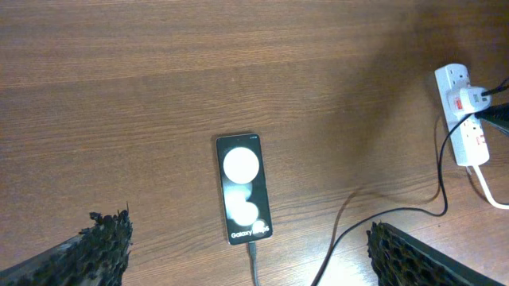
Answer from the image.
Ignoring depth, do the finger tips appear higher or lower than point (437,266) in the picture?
higher
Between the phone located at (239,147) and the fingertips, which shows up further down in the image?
the fingertips
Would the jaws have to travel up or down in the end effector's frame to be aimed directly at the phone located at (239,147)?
down
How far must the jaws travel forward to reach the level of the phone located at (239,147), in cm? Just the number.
29.3
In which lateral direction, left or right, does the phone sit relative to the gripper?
left
